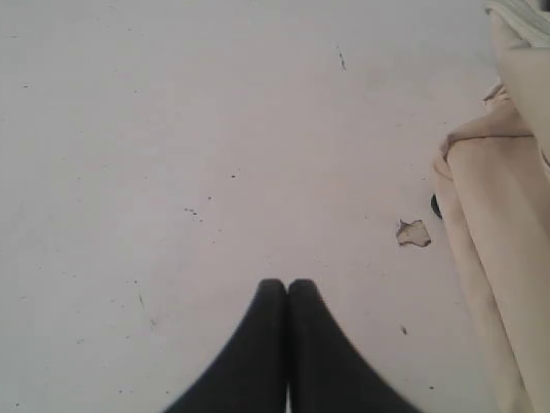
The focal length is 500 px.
[request] Does the camera see the spot at (75, 302) from a shorter distance than the bare white table located at (180, 133)? True or false?
[reply] True.
[request] The spot at (10, 26) and the bare white table located at (180, 133): distance?
[reply] Approximately 21.3 cm.
[request] Give me the range from the camera to the spot at (180, 193).
[reply] Approximately 29.4 cm.
[request] How far from the camera would you say the spot at (66, 50) is?
[reply] Approximately 40.5 cm.
[request] Can you tell if the spot at (223, 109) is closer to the camera than the spot at (10, 26)? True or false?
[reply] True.
[request] So how far is the spot at (180, 193) from the spot at (66, 50)?
[reply] Approximately 19.7 cm.
